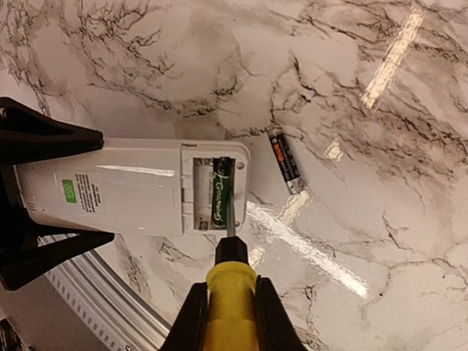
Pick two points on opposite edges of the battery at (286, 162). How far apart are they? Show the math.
Real span ≈ 4.3 cm
Endpoints: (273, 128), (298, 192)
Span in the image = sqrt((298 - 273)^2 + (192 - 128)^2) = 69 px
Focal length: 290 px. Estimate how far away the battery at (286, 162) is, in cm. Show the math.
Distance = focal length * real span / span in the image = 290 * 4.3 / 69 = 18.1 cm
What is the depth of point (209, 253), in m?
0.212
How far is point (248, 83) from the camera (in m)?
0.186
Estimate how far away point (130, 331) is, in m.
0.267
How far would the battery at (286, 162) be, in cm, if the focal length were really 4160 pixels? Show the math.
Distance = focal length * real span / span in the image = 4160 * 4.3 / 69 = 259.2 cm
